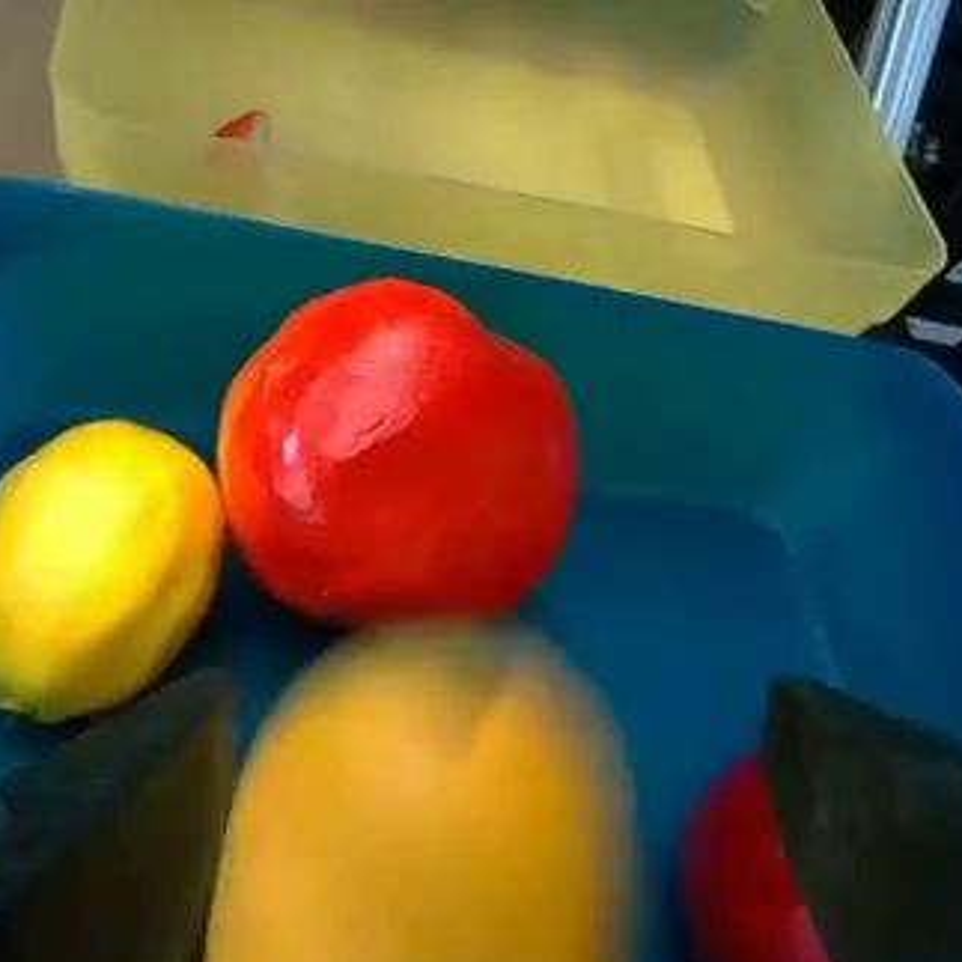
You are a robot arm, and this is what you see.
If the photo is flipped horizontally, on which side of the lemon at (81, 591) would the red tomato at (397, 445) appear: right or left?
left
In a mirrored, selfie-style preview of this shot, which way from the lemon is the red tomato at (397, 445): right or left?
left
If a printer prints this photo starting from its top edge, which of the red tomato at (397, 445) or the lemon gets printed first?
the red tomato
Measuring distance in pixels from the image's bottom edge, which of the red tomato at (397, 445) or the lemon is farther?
the red tomato
